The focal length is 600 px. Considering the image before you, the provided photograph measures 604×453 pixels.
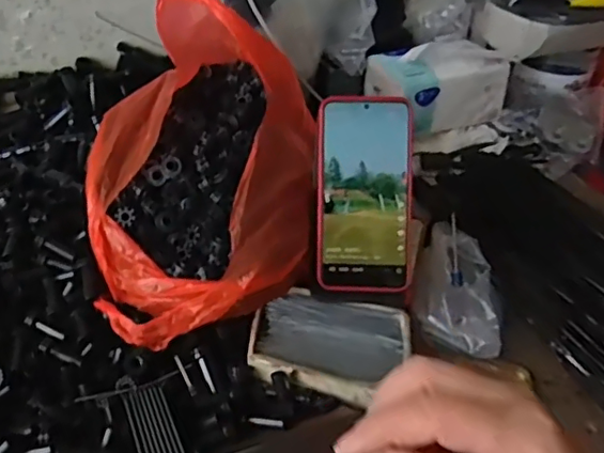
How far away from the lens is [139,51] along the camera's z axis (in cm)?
76.2

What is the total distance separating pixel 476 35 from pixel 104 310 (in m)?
0.64

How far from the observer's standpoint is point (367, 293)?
54.3cm

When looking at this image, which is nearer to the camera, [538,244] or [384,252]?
[384,252]

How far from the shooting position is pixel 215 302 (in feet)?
1.56

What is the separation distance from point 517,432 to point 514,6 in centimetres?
67.1

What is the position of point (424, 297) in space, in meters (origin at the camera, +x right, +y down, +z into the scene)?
(0.106, 0.062, 0.580)

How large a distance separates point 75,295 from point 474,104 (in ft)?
1.72

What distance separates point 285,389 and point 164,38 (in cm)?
32.5

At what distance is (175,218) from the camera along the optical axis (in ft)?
1.72

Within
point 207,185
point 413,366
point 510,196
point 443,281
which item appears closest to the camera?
point 413,366

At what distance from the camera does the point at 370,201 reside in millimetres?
530

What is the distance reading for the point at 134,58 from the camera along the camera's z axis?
759 mm

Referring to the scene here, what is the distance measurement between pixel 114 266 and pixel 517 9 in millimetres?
605

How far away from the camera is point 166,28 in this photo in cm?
52.9

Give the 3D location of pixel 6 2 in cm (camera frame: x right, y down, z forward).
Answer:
(-34.4, -26.1, 63.5)

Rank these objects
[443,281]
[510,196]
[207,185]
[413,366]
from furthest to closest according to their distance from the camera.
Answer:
[510,196], [443,281], [207,185], [413,366]

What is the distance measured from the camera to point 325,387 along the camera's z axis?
1.704 feet

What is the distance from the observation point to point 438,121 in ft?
2.52

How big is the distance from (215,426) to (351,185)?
223mm

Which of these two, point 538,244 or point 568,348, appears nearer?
point 568,348

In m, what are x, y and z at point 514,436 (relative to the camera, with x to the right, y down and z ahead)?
(0.078, 0.079, 0.257)
